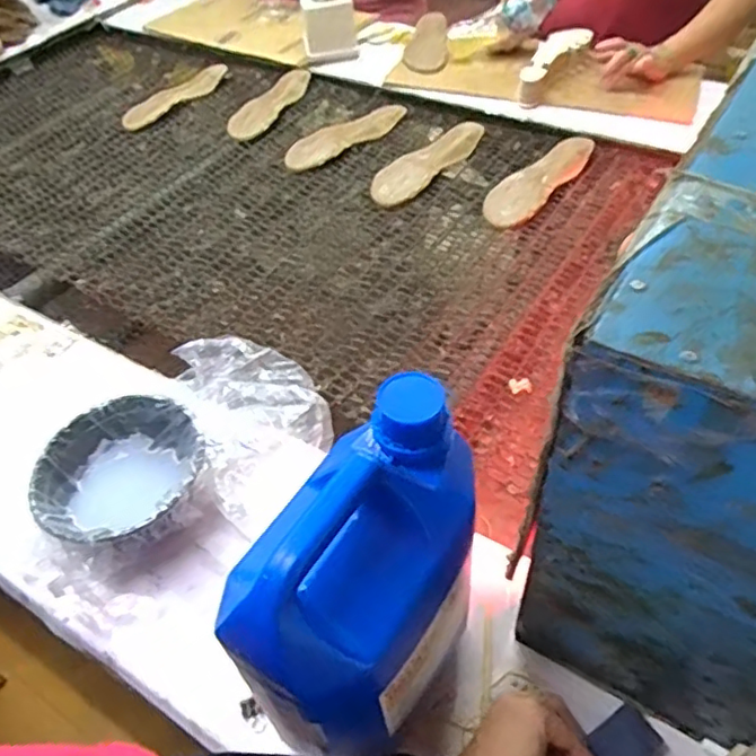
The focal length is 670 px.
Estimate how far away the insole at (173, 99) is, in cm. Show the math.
Endpoints: (121, 126), (228, 69)
Physical size ≈ 25.3 cm
Size in the image = √((228 - 121)² + (126 - 69)²) = 121 px
Distance = focal length · physical size / size in the image = 670 · 25.3 / 121 = 140.1 cm
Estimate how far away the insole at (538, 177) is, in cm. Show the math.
Endpoints: (490, 224), (585, 137)
Physical size ≈ 20.5 cm
Size in the image = √((585 - 490)² + (224 - 137)²) = 129 px
Distance = focal length · physical size / size in the image = 670 · 20.5 / 129 = 106.5 cm
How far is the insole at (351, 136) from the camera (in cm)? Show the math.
Endpoints: (283, 164), (405, 107)
Physical size ≈ 24.5 cm
Size in the image = √((405 - 283)² + (164 - 107)²) = 135 px
Distance = focal length · physical size / size in the image = 670 · 24.5 / 135 = 121.6 cm
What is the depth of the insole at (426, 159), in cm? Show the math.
Endpoints: (372, 200), (483, 126)
Physical size ≈ 22.7 cm
Size in the image = √((483 - 372)² + (200 - 126)²) = 133 px
Distance = focal length · physical size / size in the image = 670 · 22.7 / 133 = 114.4 cm
